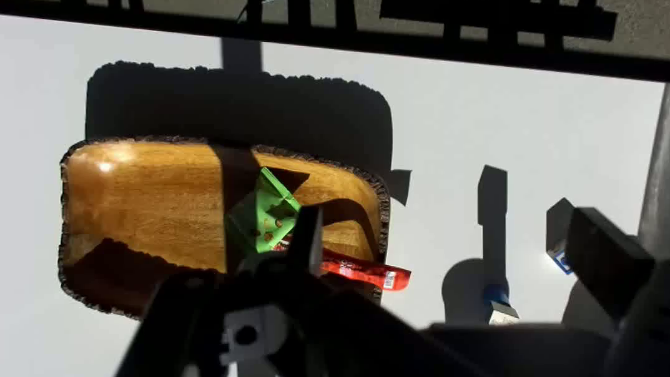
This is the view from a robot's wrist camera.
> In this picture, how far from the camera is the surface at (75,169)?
About 25.8 inches
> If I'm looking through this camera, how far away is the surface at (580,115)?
About 21.9 inches
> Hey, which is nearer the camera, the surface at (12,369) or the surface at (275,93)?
The surface at (275,93)
